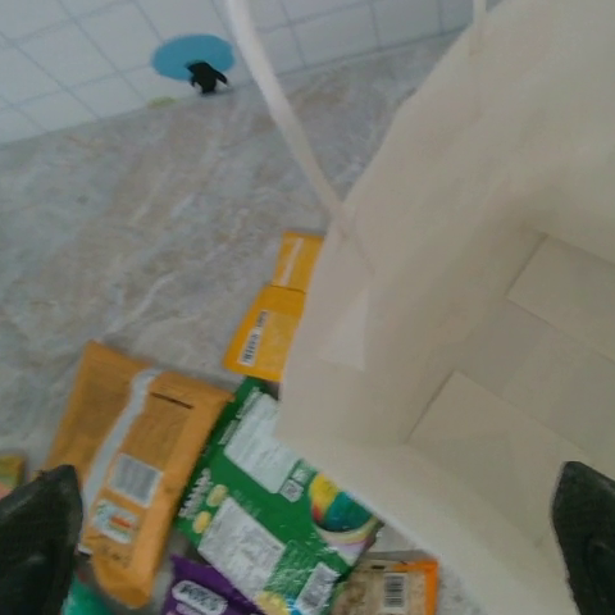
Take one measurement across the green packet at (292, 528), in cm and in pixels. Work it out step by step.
Actual span ≈ 14.6 cm
Edge pixels: (208, 444), (342, 578)
Span in the image = √((342 - 208)² + (578 - 444)²) = 190 px
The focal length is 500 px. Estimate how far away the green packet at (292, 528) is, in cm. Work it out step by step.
Depth = focal length · actual span / span in the image = 500 · 14.6 / 190 = 38.4 cm
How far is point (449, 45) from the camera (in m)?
0.46
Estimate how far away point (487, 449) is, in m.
0.36
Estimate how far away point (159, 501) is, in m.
0.39
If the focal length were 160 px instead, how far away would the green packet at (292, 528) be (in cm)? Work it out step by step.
Depth = focal length · actual span / span in the image = 160 · 14.6 / 190 = 12.3 cm
